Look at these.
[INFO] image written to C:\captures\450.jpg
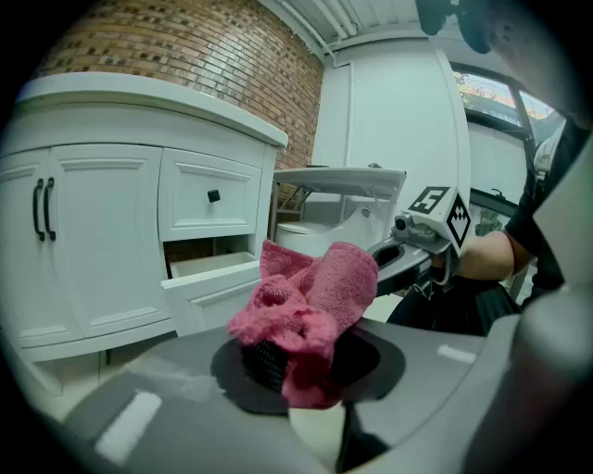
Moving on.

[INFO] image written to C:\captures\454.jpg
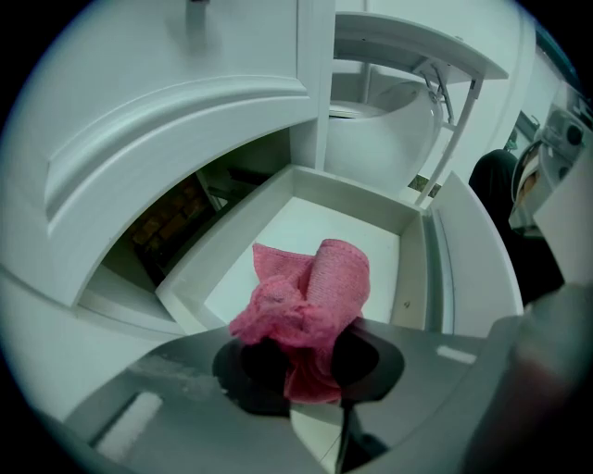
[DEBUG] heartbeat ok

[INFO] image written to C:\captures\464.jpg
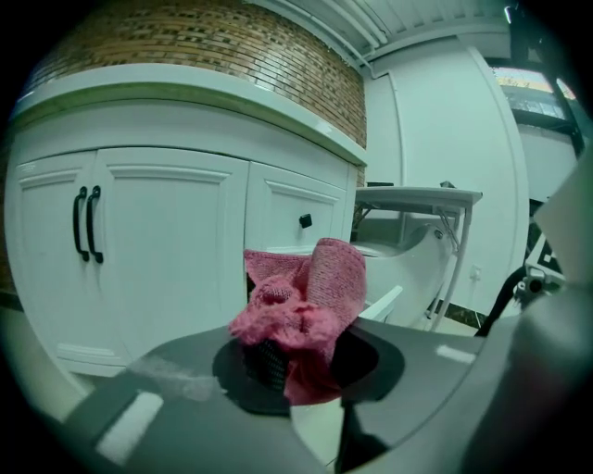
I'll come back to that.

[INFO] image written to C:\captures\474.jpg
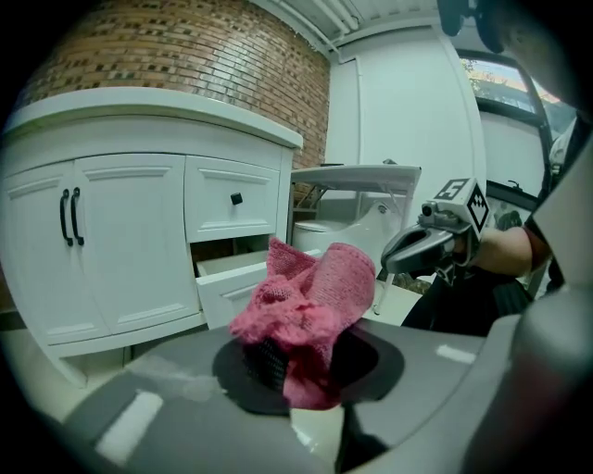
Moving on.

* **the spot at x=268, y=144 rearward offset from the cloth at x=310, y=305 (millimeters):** 335
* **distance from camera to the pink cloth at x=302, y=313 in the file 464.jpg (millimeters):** 65
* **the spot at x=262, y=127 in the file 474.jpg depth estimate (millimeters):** 336
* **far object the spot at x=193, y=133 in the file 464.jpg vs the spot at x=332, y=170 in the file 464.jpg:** spot at x=332, y=170 in the file 464.jpg
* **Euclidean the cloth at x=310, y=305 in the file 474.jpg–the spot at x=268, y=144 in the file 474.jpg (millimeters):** 496
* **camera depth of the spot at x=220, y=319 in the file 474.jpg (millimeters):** 201
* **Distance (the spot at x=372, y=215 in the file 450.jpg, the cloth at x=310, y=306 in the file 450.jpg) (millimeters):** 737
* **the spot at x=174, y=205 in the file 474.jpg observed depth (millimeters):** 268
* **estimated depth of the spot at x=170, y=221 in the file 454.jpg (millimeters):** 398
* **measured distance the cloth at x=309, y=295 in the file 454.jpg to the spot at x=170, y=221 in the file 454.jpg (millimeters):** 578
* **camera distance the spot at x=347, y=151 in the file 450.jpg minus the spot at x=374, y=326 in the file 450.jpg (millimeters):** 1054
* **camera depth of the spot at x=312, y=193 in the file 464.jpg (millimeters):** 339
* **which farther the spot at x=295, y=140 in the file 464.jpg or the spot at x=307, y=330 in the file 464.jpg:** spot at x=295, y=140 in the file 464.jpg
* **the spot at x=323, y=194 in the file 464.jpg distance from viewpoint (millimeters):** 362
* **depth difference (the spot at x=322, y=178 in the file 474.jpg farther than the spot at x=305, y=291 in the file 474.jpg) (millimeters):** 698
